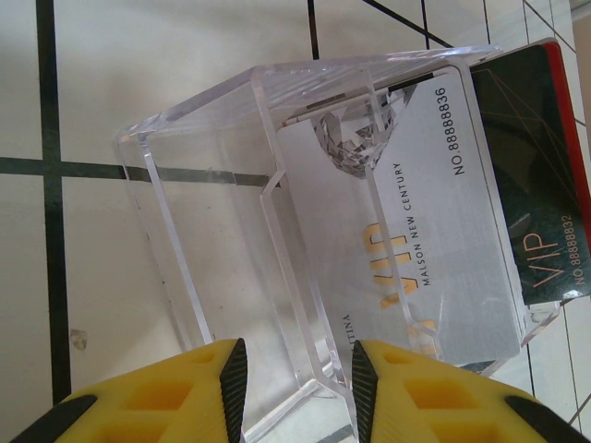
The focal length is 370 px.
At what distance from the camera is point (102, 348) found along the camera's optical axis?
9.6cm

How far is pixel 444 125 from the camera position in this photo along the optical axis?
0.354 ft

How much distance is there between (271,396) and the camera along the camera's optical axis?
0.128m

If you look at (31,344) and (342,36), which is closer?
(31,344)

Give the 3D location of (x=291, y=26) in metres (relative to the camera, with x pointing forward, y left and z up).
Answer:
(0.153, 0.001, 0.083)

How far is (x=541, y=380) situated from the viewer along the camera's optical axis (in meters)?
0.288

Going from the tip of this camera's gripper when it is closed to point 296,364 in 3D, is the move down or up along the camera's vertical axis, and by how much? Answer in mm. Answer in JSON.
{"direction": "down", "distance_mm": 18}

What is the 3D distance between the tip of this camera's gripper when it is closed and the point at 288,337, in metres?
0.042

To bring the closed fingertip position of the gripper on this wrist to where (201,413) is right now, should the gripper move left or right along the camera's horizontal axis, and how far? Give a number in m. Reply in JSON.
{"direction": "left", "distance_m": 0.016}

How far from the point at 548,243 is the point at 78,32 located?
0.158 meters

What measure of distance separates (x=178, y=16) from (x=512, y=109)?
11.4 cm

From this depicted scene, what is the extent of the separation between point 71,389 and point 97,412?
0.042m

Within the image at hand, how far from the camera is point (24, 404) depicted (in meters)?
0.085

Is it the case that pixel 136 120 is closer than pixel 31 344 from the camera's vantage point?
No

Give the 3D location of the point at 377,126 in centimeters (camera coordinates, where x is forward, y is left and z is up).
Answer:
(11.0, -2.5, 2.9)

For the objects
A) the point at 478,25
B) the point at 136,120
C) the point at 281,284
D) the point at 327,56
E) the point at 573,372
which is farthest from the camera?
the point at 573,372

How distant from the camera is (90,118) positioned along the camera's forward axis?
0.100 meters

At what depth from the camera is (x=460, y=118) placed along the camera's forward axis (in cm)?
10.7

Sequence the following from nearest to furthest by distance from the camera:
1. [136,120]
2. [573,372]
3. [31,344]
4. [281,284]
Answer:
1. [31,344]
2. [136,120]
3. [281,284]
4. [573,372]

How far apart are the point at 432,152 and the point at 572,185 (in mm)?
48

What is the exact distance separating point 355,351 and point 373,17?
0.177m

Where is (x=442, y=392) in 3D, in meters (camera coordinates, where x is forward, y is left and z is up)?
(0.069, -0.029, -0.032)

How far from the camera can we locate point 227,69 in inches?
5.13

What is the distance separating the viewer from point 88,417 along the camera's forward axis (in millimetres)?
57

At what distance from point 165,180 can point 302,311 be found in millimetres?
68

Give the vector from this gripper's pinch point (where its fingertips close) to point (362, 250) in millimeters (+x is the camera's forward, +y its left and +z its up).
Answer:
(22, -20, 26)

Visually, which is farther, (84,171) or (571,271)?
(571,271)
